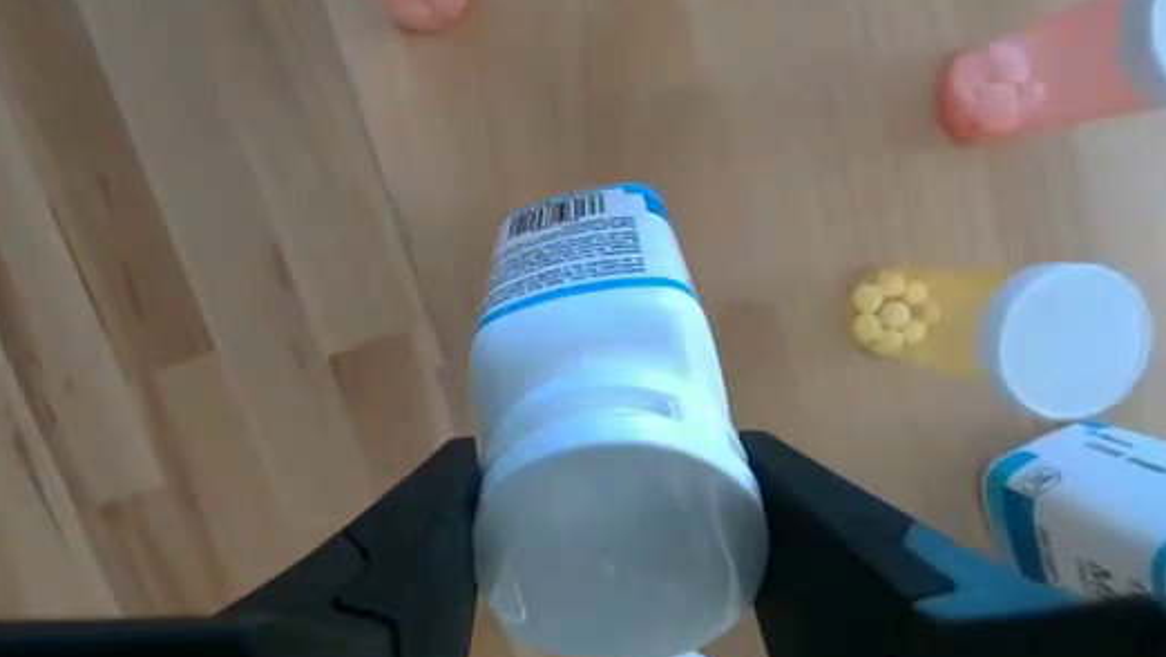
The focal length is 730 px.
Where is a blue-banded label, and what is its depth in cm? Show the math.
Pixel: (586, 242)
Opposite edges: (494, 264), (673, 236)
Size in the image = √((673 - 494)² + (264 - 236)²) = 181 px
Actual size ≈ 2.9 cm
Depth = focal length × actual size / size in the image = 730 × 2.9 / 181 = 11.7 cm
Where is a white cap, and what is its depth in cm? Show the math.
Pixel: (1068, 316)
Opposite edges: (981, 341), (1151, 341)
Size in the image = 1151 - 981 = 170 px
Actual size ≈ 2.7 cm
Depth = focal length × actual size / size in the image = 730 × 2.7 / 170 = 11.6 cm
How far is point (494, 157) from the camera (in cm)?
16.9
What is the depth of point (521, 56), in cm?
16.6
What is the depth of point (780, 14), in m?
0.164
